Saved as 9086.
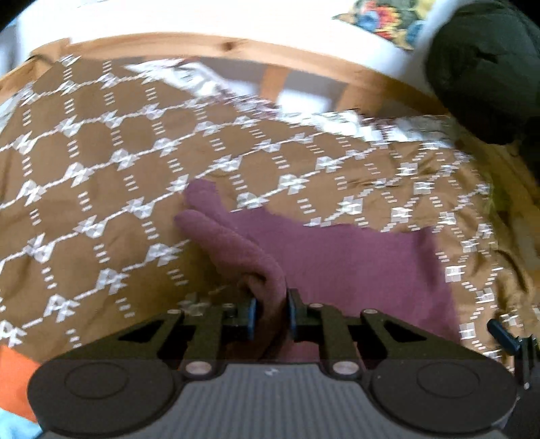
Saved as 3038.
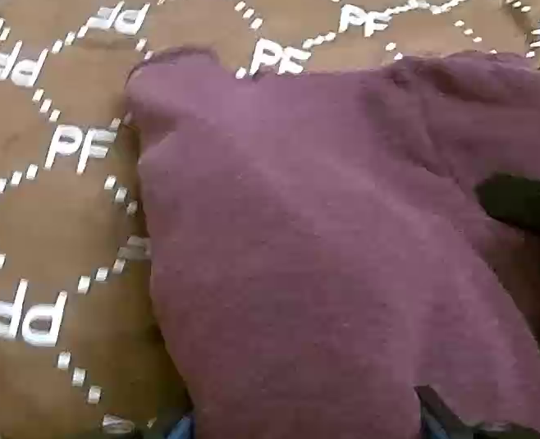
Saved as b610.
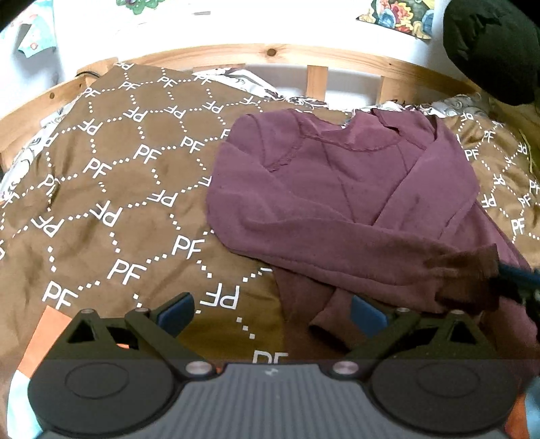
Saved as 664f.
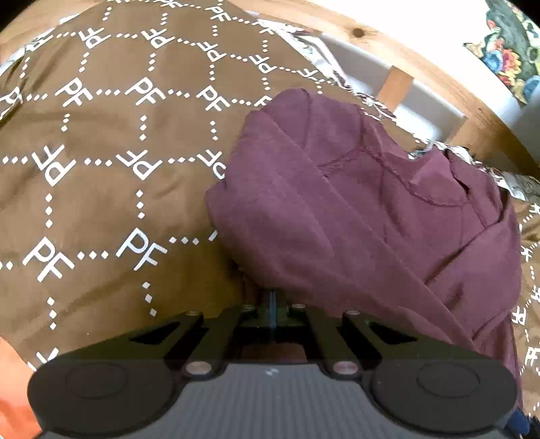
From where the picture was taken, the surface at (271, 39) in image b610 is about eighteen inches away.
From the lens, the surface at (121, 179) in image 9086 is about eleven inches away.
